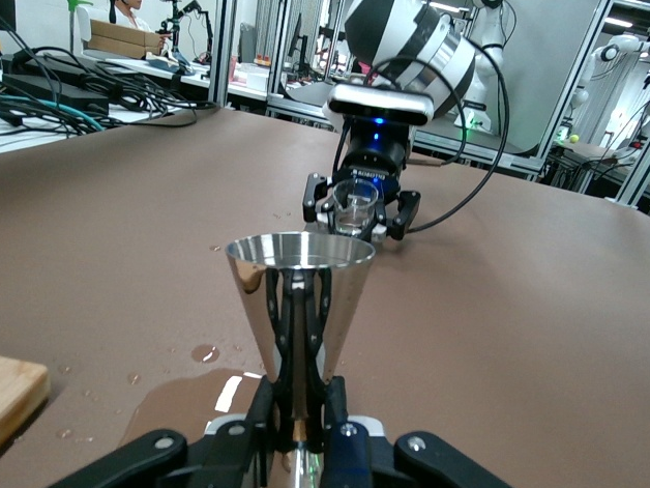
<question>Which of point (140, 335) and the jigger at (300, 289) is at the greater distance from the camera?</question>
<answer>point (140, 335)</answer>
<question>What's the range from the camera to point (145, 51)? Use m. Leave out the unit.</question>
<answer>2.068</answer>
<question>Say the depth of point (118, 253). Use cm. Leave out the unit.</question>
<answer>34.3</answer>
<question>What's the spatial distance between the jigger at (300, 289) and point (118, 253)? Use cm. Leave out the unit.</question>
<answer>28.9</answer>
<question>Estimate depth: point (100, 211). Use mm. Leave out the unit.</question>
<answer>404</answer>
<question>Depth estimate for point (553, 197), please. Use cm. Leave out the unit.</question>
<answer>100.0</answer>
